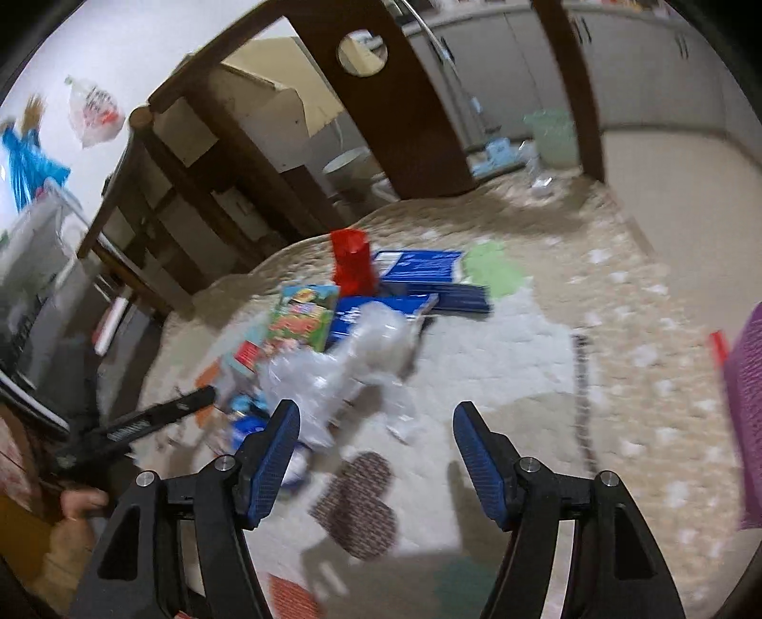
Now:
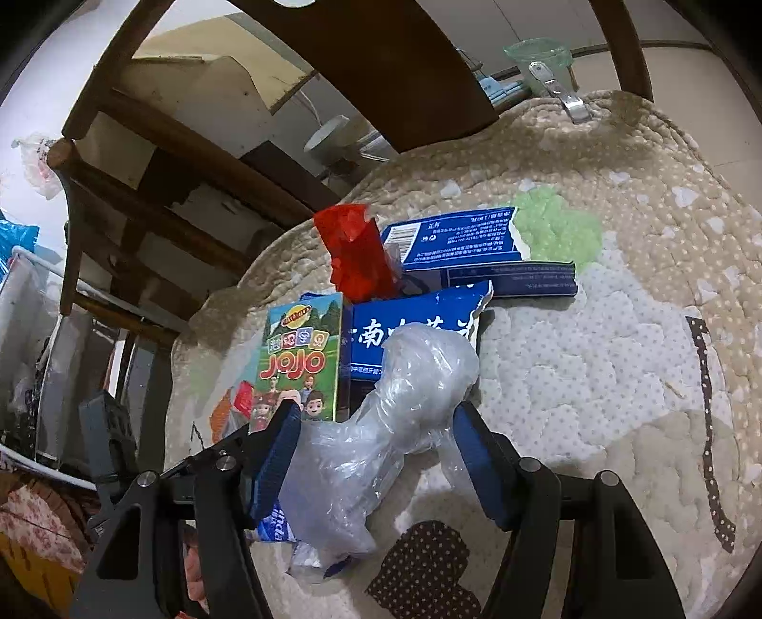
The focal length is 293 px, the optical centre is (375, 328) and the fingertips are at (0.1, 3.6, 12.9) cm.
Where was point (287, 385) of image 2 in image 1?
[289, 335]
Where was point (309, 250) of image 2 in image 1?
[315, 259]
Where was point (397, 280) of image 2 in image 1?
[375, 286]
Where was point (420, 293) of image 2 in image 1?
[389, 296]
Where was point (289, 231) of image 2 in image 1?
[303, 241]
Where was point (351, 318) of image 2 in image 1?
[340, 305]
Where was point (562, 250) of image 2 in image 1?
[491, 284]
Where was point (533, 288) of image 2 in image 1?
[462, 303]
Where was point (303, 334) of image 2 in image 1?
[307, 307]
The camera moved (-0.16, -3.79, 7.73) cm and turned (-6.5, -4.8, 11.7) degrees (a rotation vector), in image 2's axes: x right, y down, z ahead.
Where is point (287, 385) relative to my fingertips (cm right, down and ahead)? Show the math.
In image 1: (289, 335)
Lens distortion: small
Corrected for the turn = (289, 335) rotated by (6.5, 4.8, -11.7) degrees = (315, 317)
Parallax in y = 317 − 385 = -68 px
Pixels from centre = 317 − 328 = -11 px
Depth = (focal length × move down − pixels from centre × move ahead) ÷ parallax = (293 × (-3.79) − (-11) × 7.73) ÷ (-68) = (-1110.47 − (-85.03)) ÷ (-68) = -1025.44 ÷ (-68) = 15.1 cm
Right of the camera ≈ -4.7 cm
Down from the camera ≈ 3.1 cm
From the fingertips = (right, down, depth) − fingertips = (-4.7, 3.1, 15.1) − (0.1, 3.6, 12.9) = (-4.8, -0.5, 2.2) cm
Would closing now pinch that exact spot? no
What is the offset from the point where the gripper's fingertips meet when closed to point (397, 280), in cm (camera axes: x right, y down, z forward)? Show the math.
In image 1: (375, 286)
Lens distortion: small
Corrected for the turn = (375, 286) rotated by (6.5, 4.8, -11.7) degrees = (388, 250)
Parallax in y = 250 − 280 = -30 px
Pixels from centre = 250 − 328 = -78 px
Depth = (focal length × move down − pixels from centre × move ahead) ÷ parallax = (293 × (-3.79) − (-78) × 7.73) ÷ (-30) = (-1110.47 − (-602.94)) ÷ (-30) = -507.53 ÷ (-30) = 16.9 cm
Right of the camera = (x − centre x) × depth ÷ focal length = (397 − 375) × 16.9 ÷ 293 = 1.3 cm
Down from the camera = (y − centre y) × depth ÷ focal length = (280 − 328) × 16.9 ÷ 293 = -2.8 cm
From the fingertips = (right, down, depth) − fingertips = (1.3, -2.8, 16.9) − (0.1, 3.6, 12.9) = (1.2, -6.4, 4.0) cm
Would closing now pinch that exact spot? no
